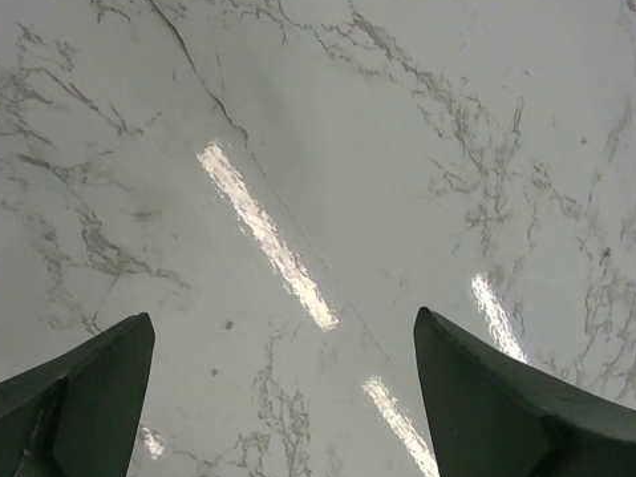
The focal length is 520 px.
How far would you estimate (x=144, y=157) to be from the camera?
0.199m

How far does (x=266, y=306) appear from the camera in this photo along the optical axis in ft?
0.778

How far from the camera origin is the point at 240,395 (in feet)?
0.785

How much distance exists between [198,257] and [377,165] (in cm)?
9.6

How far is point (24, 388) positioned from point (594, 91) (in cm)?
32.9

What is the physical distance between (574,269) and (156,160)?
10.51 inches

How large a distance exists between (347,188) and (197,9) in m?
0.099

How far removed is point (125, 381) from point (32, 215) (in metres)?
0.096

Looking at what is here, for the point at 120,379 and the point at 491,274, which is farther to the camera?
the point at 491,274

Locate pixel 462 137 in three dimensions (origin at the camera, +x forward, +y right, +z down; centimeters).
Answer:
(27.3, 7.4, -5.1)

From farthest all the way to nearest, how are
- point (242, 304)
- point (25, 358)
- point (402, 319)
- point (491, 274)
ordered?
point (491, 274)
point (402, 319)
point (242, 304)
point (25, 358)

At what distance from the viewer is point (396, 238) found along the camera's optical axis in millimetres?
265

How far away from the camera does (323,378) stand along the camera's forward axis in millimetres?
260

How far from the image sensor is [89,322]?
200mm

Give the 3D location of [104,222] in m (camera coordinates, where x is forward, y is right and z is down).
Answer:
(0.196, -0.082, -0.006)

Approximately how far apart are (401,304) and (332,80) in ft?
0.389

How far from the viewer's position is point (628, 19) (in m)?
0.314

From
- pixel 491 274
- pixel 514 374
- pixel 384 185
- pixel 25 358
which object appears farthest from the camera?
pixel 491 274

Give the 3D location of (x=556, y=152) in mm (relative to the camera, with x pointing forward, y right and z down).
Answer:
(308, 137, -49)

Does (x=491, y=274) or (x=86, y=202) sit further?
(x=491, y=274)

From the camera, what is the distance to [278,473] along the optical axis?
0.258 metres

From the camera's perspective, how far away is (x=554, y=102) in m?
0.300

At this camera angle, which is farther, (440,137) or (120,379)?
(440,137)
